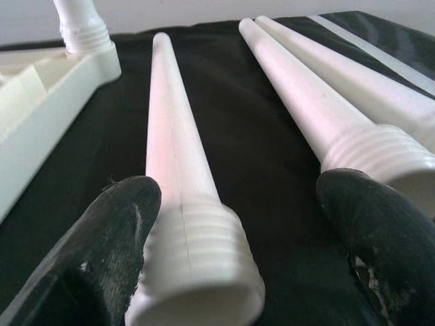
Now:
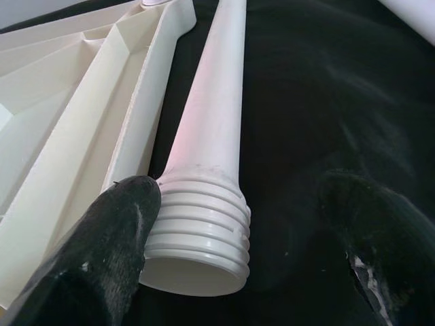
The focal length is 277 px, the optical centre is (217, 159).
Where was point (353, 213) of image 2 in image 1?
on the gripper
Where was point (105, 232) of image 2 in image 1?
on the gripper
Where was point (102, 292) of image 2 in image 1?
on the gripper
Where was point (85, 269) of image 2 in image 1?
on the gripper
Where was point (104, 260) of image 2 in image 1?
on the gripper
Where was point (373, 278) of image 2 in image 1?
on the gripper
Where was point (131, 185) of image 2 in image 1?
on the gripper
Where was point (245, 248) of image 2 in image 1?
on the gripper
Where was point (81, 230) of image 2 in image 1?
on the gripper
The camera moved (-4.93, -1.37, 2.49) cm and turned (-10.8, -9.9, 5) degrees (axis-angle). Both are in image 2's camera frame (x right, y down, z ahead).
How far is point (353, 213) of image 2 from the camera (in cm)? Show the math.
Same point in image 1: it moves with the camera, so can't triangulate
Depth by eye ≈ 7.8 cm
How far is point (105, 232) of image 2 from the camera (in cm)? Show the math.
Same point in image 1: it moves with the camera, so can't triangulate
Depth by eye ≈ 6.2 cm
